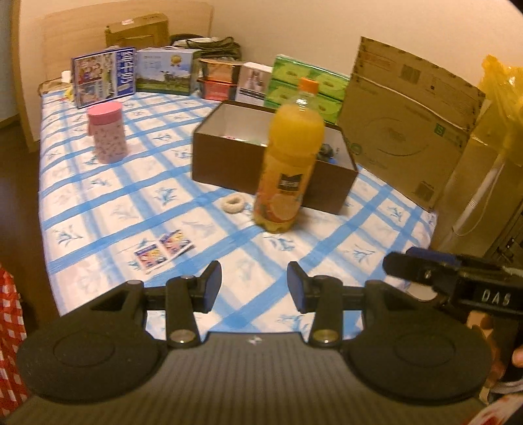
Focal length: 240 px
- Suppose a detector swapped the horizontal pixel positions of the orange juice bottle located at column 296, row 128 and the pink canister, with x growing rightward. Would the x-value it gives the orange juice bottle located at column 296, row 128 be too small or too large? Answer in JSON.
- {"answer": "too small"}
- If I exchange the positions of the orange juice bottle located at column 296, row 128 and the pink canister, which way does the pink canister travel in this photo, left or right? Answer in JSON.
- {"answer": "right"}
